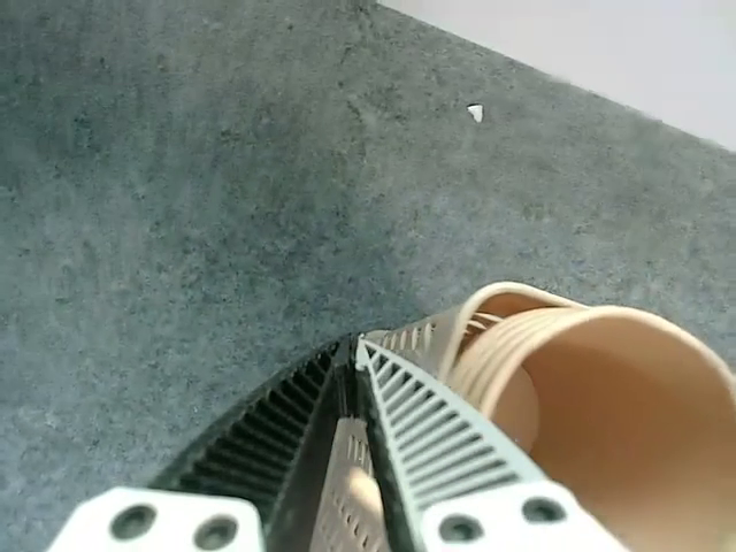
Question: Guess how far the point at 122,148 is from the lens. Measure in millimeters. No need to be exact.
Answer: Approx. 294 mm.

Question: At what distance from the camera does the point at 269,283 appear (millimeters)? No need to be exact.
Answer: Approx. 300 mm.

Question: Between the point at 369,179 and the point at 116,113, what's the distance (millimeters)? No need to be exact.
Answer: Approx. 152 mm.

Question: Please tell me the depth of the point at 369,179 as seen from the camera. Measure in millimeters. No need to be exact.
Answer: Approx. 332 mm.

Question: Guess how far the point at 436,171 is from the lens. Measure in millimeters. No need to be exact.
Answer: Approx. 348 mm.

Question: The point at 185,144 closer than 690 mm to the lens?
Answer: Yes.

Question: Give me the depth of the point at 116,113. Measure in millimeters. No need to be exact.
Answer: Approx. 298 mm.

